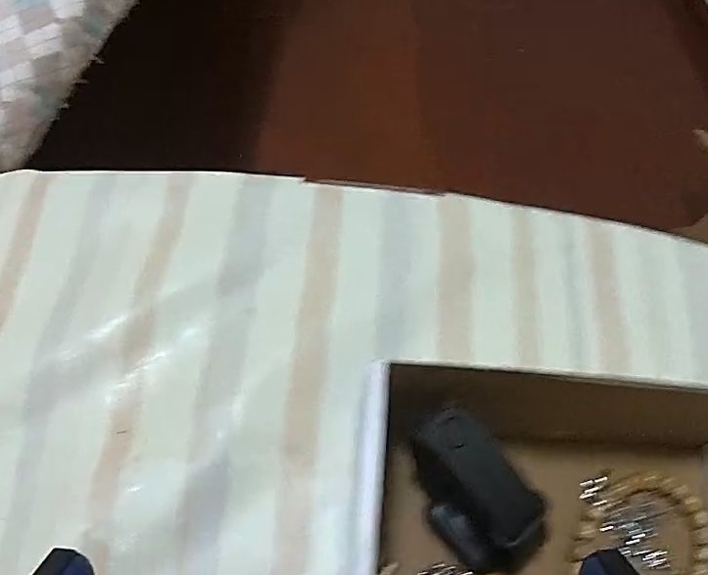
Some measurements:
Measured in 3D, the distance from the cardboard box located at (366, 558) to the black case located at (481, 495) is 1.9 inches.
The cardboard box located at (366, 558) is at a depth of 6.2 inches.
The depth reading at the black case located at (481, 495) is 7.3 inches.
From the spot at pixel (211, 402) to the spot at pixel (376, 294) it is 3.5 inches.
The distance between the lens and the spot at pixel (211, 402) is 9.7 inches.
